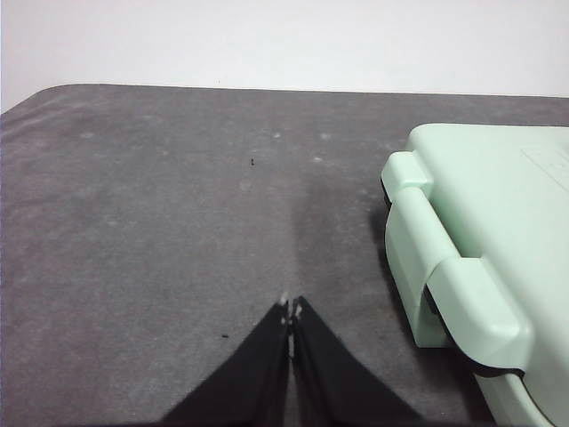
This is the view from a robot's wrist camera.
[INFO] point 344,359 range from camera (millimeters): 84
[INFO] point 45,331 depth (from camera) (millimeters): 252
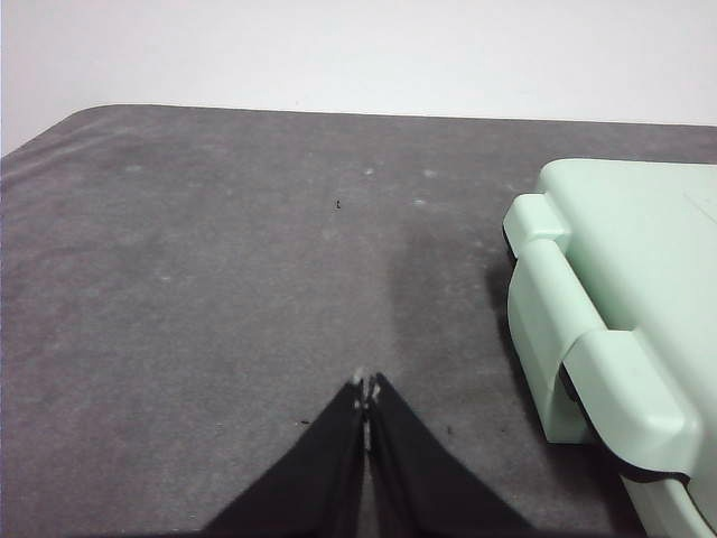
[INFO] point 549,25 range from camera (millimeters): 633
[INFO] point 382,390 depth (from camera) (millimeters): 109
